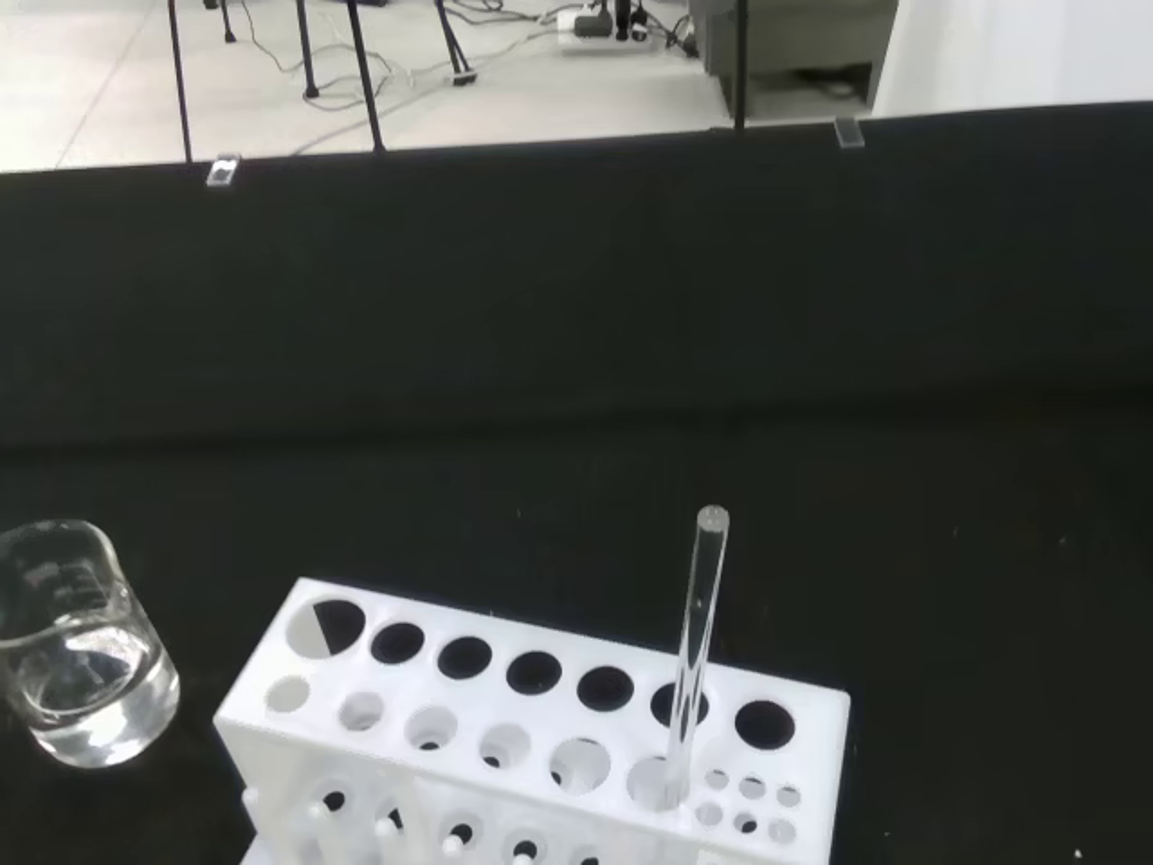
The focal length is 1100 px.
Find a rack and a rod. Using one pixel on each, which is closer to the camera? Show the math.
Rack: pixel (539, 739), depth: about 40.0 cm
Rod: pixel (696, 631), depth: about 29.2 cm
Comparison: 29.2 < 40.0
Answer: rod
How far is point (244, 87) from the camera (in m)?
2.64
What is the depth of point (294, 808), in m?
0.45
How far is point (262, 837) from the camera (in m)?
0.43
